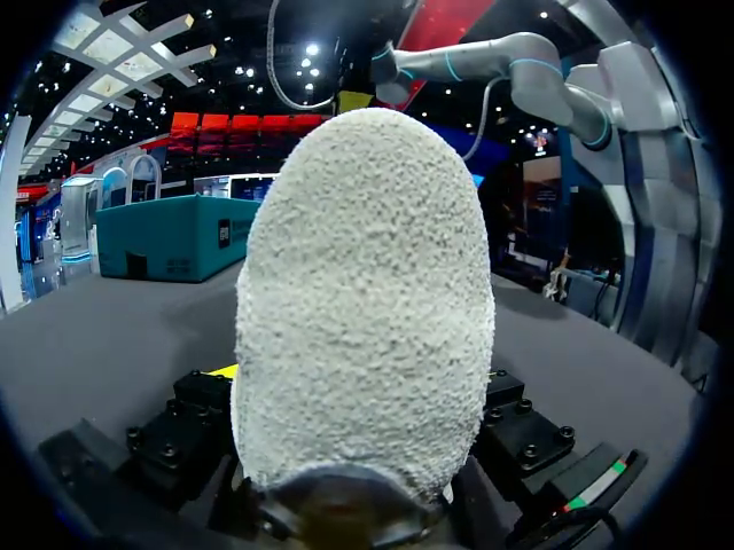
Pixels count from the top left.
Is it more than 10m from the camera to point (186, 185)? Nope
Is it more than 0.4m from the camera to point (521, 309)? Nope
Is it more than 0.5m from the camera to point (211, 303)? Nope
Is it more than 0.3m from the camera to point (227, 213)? Yep
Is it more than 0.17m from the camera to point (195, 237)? Yep
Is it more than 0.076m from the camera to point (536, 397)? Yep
